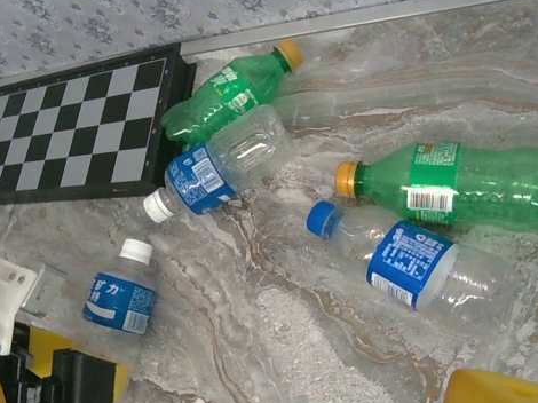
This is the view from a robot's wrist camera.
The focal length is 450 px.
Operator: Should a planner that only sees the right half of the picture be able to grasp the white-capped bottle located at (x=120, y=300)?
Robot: No
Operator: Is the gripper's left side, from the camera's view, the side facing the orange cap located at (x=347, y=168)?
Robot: No
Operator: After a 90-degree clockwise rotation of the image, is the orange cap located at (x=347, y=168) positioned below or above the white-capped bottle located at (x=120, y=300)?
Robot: Below
